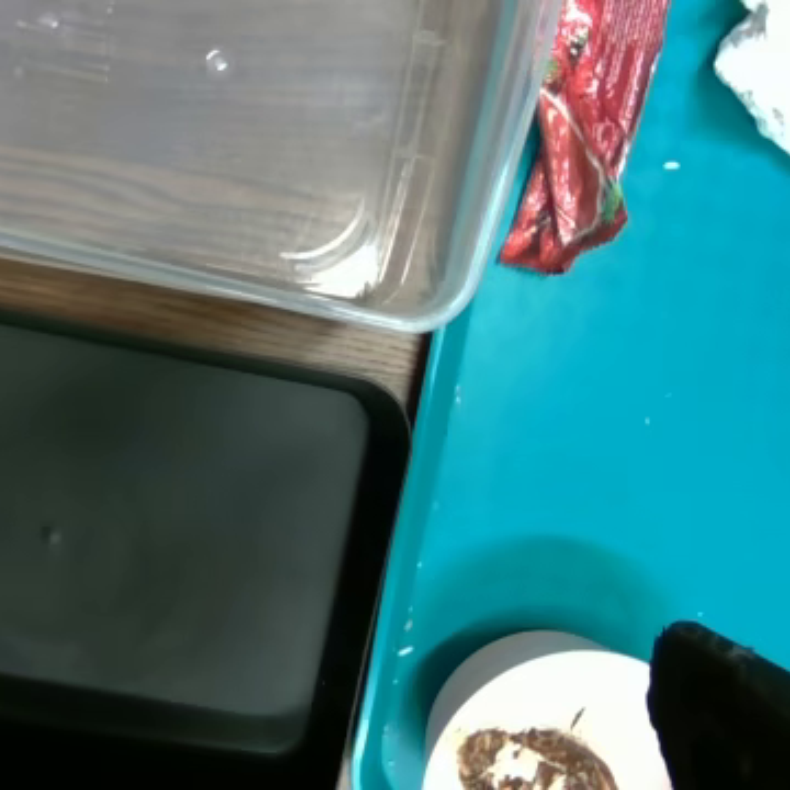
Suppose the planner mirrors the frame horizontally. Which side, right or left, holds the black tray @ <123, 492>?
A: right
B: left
A: right
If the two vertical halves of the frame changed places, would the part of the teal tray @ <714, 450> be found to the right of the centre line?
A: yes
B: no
B: no
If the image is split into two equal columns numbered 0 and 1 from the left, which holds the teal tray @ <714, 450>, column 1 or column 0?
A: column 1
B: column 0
A: column 1
